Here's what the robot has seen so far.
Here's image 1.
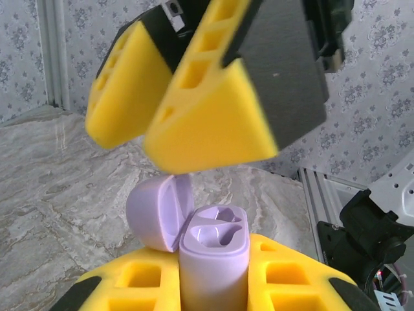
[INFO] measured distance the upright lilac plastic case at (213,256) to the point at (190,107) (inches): 1.4
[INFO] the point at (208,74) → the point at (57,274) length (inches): 14.4
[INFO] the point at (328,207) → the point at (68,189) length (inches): 21.4
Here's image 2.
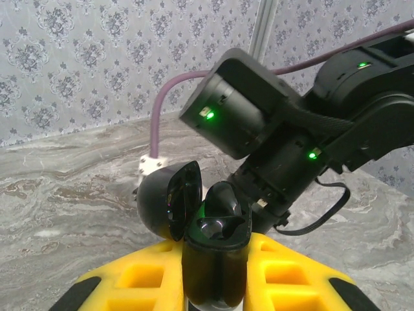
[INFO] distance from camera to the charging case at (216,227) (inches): 2.9
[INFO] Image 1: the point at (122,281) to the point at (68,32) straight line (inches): 30.4
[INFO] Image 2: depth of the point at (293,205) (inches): 19.6
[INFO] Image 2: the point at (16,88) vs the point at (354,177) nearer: point at (16,88)
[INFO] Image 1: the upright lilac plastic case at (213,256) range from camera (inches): 2.4
